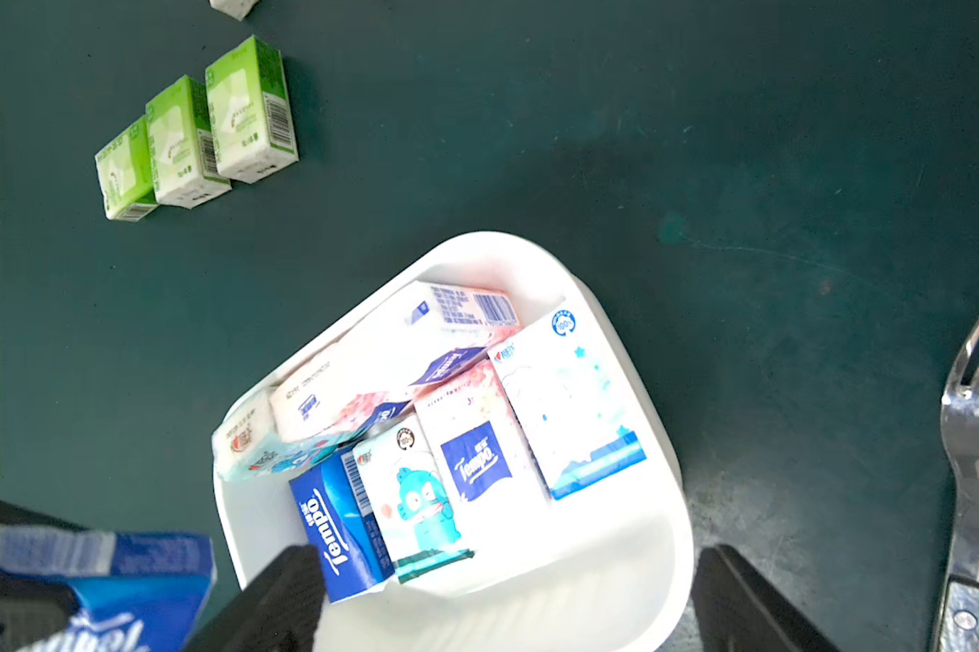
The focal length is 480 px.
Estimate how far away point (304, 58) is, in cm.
33.4
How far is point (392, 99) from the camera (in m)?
0.30
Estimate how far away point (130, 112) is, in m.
0.43
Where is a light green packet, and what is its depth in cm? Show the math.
Pixel: (247, 81)
Endpoints: (211, 115), (289, 104)
Span in pixels = √((289 - 211)² + (115 - 104)²) = 79 px
True span ≈ 5.4 cm
Distance = focal length · true span / span in pixels = 480 · 5.4 / 79 = 32.8 cm
